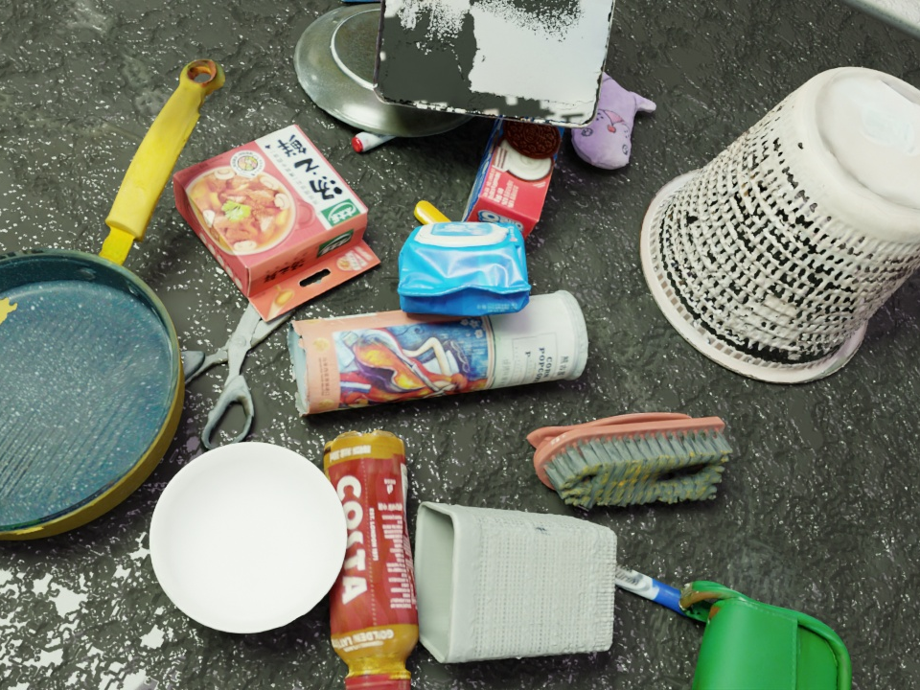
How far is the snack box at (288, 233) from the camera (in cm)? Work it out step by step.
Edge pixels: (239, 146), (318, 295)
Actual size across the view ≈ 13.1 cm
Apparent size = √((318 − 239)² + (295 − 146)²) = 169 px
Focal length ≈ 880 px
Distance from the camera = focal length × actual size ÷ apparent size = 880 × 13.1 ÷ 169 = 68.2 cm
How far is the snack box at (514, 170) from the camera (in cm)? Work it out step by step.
Edge pixels: (558, 126), (524, 237)
Actual size across the view ≈ 10.2 cm
Apparent size = √((558 − 524)² + (237 − 126)²) = 116 px
Distance from the camera = focal length × actual size ÷ apparent size = 880 × 10.2 ÷ 116 = 77.4 cm
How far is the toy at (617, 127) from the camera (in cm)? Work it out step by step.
Edge pixels: (633, 92), (591, 165)
Actual size across the view ≈ 7.9 cm
Apparent size = √((633 − 591)² + (165 − 92)²) = 84 px
Distance from the camera = focal length × actual size ÷ apparent size = 880 × 7.9 ÷ 84 = 82.8 cm
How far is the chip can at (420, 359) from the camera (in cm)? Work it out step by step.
Edge pixels: (293, 369), (587, 329)
Actual size across the view ≈ 22.0 cm
Apparent size = √((587 − 293)² + (369 − 329)²) = 297 px
Distance from the camera = focal length × actual size ÷ apparent size = 880 × 22.0 ÷ 297 = 65.2 cm
